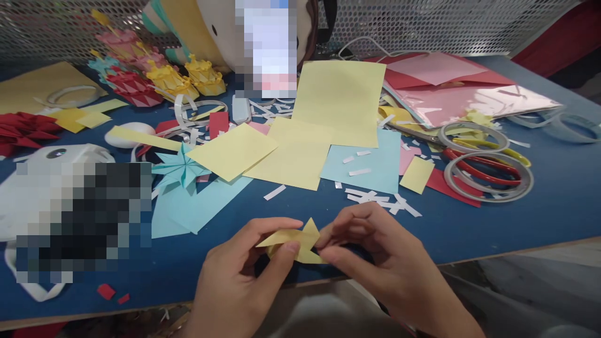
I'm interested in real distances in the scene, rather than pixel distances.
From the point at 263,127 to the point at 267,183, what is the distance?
13.1 cm

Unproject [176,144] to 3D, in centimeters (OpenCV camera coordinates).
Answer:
(-18.0, -4.9, 21.7)

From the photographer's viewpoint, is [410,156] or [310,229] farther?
[410,156]

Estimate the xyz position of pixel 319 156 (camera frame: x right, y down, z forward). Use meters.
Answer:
(0.031, -0.027, 0.228)

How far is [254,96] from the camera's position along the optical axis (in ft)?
1.029

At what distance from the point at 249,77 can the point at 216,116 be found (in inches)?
6.07

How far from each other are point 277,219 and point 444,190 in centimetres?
22.8

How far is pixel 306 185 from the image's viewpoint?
20.0 cm

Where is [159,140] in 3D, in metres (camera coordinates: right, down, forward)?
(-0.208, -0.058, 0.219)

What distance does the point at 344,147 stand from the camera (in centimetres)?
23.6

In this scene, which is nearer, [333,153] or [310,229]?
[310,229]

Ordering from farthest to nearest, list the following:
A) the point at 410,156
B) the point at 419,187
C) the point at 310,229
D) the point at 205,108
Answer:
the point at 205,108 > the point at 410,156 > the point at 419,187 > the point at 310,229

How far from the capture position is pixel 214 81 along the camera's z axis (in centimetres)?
28.2

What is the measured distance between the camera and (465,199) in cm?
19.1

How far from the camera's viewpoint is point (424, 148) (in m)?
0.239

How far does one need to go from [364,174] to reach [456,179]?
0.133 meters

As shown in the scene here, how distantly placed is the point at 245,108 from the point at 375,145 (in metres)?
0.235

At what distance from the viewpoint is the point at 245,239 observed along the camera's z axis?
10.5cm

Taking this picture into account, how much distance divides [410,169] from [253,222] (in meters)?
0.228

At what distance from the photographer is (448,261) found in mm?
157

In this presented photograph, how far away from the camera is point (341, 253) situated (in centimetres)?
10.4

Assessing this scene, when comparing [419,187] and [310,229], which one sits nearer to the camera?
[310,229]

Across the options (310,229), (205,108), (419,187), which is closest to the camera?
(310,229)
